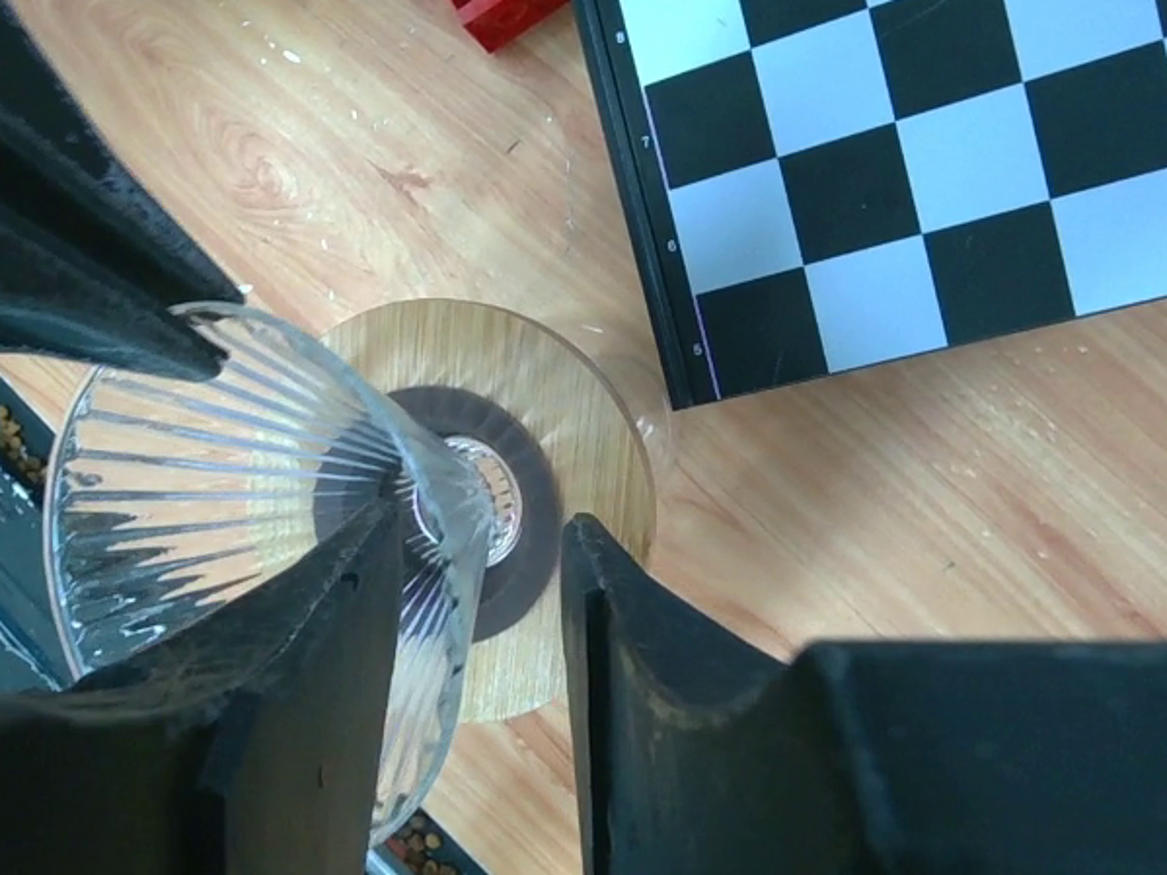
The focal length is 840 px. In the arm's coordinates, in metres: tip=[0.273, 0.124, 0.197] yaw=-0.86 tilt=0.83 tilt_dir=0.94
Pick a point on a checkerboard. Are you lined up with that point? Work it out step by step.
Checkerboard: at (961, 156)
Going straight down, the gripper lands at: (532, 488)
Error right in the image: about 0.110 m
Error up in the image: about 0.089 m
Image right, in the arm's axes = (cos(yaw), sin(yaw)) = (cos(-0.86), sin(-0.86)) = (0.652, -0.758)
Image up, in the arm's axes = (-sin(yaw), cos(yaw)) = (0.758, 0.652)
Move = error right * image right + error up * image up = 0.110 * (0.652, -0.758) + 0.089 * (0.758, 0.652) = (0.139, -0.025) m
New position = tip + move = (0.273, 0.124) + (0.139, -0.025) = (0.412, 0.099) m
Distance to move = sqrt(0.139^2 + (-0.025)^2) = 0.141 m
Lined up (within 0.02 m)? 0.141 >= 0.02, so no
